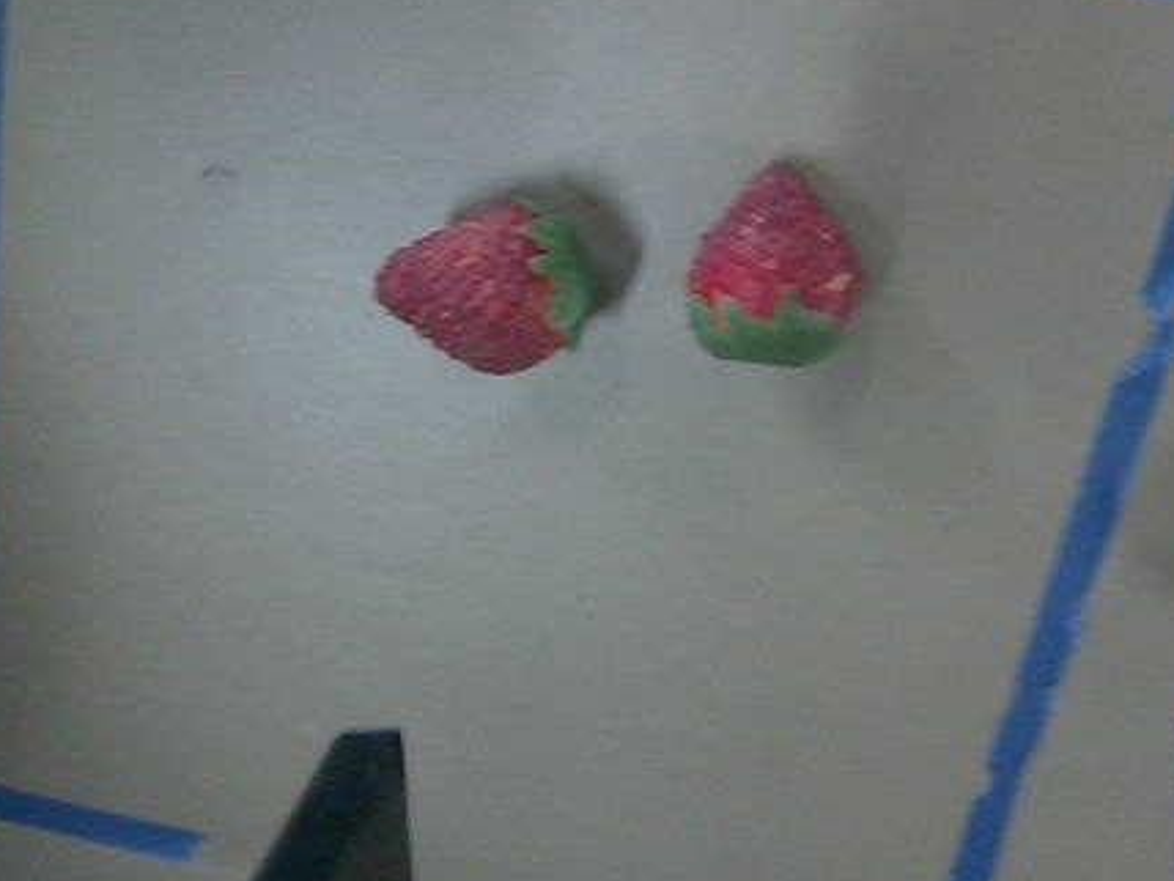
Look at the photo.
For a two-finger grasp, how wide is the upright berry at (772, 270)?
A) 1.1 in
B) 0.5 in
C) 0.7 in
A)
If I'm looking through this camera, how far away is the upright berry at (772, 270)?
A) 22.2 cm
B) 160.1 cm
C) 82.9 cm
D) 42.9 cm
A)
